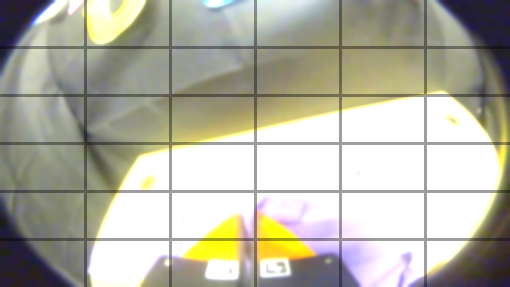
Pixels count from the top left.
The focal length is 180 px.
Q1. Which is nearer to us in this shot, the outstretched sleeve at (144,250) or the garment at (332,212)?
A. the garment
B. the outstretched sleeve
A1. A

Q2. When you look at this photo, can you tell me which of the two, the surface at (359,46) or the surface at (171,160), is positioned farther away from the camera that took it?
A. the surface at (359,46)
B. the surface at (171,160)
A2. B

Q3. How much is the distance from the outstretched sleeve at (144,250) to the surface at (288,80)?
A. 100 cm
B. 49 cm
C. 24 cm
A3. B

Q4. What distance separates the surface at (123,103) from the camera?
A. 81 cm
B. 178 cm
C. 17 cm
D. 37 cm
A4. D

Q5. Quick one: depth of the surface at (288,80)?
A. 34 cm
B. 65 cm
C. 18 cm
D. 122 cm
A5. A

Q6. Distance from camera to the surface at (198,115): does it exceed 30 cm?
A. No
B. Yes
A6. B

